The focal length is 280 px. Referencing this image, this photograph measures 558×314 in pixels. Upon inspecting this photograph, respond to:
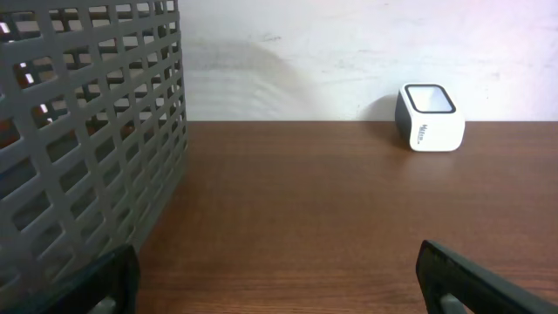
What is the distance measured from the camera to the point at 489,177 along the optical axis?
430 mm

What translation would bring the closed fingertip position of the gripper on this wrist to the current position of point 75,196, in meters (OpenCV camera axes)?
(-0.135, -0.008, 0.092)

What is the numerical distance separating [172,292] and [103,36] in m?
0.230

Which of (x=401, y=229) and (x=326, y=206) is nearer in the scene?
(x=401, y=229)

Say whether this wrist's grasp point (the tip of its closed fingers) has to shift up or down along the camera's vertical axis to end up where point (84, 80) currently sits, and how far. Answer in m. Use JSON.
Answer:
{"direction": "up", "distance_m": 0.085}

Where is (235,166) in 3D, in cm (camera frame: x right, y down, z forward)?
(-7.3, 1.4, 47.1)

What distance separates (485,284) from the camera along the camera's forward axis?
0.215 feet

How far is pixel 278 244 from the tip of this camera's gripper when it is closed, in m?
0.236

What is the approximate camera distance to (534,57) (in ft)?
1.789

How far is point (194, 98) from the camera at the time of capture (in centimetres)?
62.9

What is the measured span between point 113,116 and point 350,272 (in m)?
0.262

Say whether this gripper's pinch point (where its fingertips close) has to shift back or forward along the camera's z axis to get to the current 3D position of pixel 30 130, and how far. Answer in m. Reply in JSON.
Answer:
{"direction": "forward", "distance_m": 0.054}

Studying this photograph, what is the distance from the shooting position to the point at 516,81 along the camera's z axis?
0.570 meters

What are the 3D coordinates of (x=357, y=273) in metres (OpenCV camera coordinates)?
(0.079, 0.118, 0.287)

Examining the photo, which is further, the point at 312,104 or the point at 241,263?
the point at 312,104

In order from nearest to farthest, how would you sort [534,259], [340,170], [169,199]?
[534,259] < [169,199] < [340,170]

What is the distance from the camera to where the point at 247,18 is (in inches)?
21.31

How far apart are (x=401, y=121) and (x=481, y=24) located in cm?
22.9

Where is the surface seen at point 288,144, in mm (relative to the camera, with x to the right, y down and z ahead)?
(15, -25, 536)

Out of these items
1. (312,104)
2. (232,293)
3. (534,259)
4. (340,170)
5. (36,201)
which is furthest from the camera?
(312,104)

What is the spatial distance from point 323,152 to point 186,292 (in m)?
0.321

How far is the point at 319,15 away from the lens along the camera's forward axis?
1.745 feet

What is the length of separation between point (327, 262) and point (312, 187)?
13.5 centimetres

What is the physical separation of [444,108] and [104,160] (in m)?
0.513

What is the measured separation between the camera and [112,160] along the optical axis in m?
0.227

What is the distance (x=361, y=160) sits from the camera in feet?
1.576
